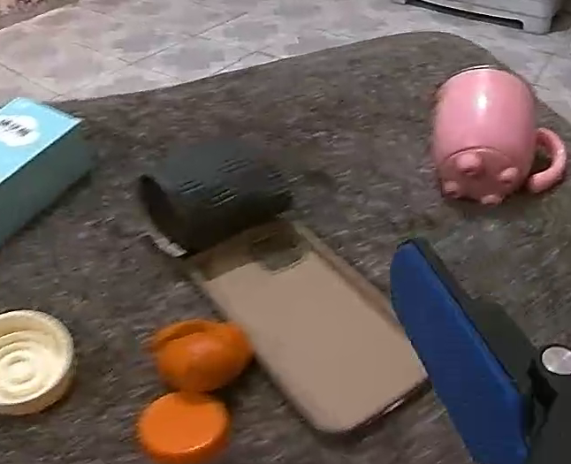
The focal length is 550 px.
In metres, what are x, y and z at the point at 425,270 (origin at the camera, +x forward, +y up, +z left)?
(0.106, -0.008, -0.028)

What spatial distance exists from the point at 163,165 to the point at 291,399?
15.4cm

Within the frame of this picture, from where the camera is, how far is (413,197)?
0.373 m

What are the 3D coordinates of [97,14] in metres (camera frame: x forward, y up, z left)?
(2.225, 0.974, 0.840)

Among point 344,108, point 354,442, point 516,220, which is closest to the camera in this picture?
point 354,442

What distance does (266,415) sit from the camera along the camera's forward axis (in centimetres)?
25.5

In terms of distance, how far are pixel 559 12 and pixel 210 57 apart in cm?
144.3

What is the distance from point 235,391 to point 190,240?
9.5cm

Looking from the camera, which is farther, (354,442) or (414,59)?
(414,59)

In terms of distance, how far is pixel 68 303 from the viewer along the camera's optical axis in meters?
0.306

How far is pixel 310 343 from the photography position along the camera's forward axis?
0.288m

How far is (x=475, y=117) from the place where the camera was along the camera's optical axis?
0.340m

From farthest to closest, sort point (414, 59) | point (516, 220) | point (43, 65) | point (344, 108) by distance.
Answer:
point (43, 65)
point (414, 59)
point (344, 108)
point (516, 220)

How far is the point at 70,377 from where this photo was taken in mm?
263

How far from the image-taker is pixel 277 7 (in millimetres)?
2174

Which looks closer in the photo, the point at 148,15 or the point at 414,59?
the point at 414,59

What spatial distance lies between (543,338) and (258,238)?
0.186 meters

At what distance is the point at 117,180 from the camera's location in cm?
38.9

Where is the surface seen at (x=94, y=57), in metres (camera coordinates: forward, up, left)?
(1.842, 0.630, 0.697)

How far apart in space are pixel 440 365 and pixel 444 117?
0.289 metres

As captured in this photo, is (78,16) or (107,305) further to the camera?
(78,16)

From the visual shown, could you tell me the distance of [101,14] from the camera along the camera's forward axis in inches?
87.60

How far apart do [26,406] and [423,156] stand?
12.43 inches
